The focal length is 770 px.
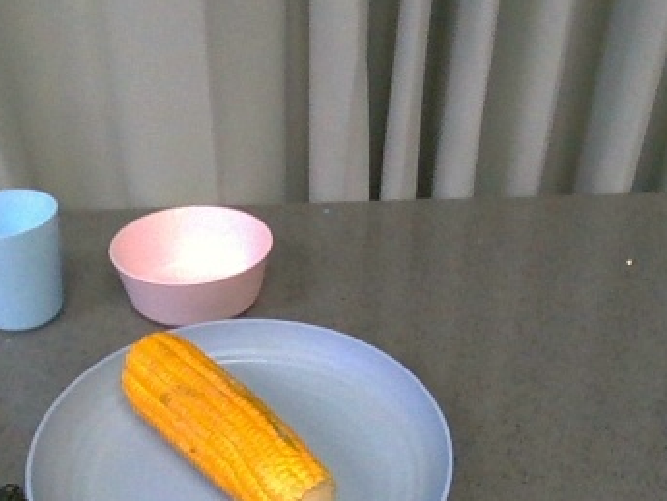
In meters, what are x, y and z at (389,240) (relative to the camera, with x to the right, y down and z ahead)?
(0.049, -0.007, 0.693)

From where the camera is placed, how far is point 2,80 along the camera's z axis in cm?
68.0

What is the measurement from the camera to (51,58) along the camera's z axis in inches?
27.11

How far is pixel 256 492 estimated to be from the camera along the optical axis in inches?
14.43

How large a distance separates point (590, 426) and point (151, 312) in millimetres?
306

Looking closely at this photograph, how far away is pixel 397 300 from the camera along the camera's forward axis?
598mm

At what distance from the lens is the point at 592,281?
2.071ft

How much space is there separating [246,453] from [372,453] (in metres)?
0.087

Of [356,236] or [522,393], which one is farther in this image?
[356,236]

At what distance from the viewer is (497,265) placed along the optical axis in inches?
25.67

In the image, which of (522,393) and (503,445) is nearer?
(503,445)

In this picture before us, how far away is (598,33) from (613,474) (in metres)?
0.446

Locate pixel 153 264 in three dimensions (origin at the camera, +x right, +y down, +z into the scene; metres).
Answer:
(-0.143, 0.011, 0.606)

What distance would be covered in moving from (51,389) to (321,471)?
21.4cm

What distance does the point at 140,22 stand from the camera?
2.129 feet

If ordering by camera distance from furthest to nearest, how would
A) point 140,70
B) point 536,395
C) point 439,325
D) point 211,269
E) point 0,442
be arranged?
point 140,70, point 211,269, point 439,325, point 536,395, point 0,442

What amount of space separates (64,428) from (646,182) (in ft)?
2.057

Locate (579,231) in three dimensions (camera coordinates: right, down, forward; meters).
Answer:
(0.221, -0.016, 0.718)

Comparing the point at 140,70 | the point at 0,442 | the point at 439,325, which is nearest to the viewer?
the point at 0,442

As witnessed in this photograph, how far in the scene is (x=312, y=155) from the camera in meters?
0.727

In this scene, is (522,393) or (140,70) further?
(140,70)

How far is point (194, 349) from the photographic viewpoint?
0.445 meters

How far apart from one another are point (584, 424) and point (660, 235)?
304mm
